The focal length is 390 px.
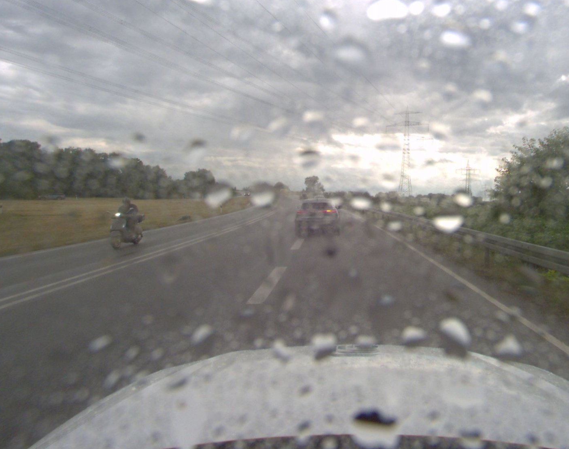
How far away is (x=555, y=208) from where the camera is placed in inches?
509

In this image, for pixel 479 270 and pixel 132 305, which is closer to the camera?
pixel 132 305

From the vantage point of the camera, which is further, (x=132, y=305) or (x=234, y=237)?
(x=234, y=237)

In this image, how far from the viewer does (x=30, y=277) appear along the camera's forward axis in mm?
9096

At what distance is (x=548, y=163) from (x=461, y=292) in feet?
36.8

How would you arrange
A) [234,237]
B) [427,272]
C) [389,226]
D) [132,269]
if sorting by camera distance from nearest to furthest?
[427,272]
[132,269]
[234,237]
[389,226]

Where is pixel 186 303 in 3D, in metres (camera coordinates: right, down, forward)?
(-1.40, 1.15, 6.28)

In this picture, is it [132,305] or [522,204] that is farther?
[522,204]

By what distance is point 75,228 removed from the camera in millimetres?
25231

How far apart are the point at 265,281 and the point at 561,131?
47.6ft

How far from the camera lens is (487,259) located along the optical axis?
8.10m

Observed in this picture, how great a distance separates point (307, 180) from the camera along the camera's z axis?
1416 centimetres

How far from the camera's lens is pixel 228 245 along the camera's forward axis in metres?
13.7

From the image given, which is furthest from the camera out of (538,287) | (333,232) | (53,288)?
(333,232)

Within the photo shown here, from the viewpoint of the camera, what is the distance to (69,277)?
8947 mm

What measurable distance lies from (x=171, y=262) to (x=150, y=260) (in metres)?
0.75

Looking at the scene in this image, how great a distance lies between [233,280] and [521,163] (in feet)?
39.8

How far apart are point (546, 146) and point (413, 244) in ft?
27.1

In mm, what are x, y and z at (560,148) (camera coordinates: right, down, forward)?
(10829, -2904, 13762)

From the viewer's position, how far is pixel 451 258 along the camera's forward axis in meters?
9.30

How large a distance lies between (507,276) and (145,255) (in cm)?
946

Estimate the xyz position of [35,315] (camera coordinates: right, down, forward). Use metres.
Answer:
(-3.38, 1.22, 6.14)

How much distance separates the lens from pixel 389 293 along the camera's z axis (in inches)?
239
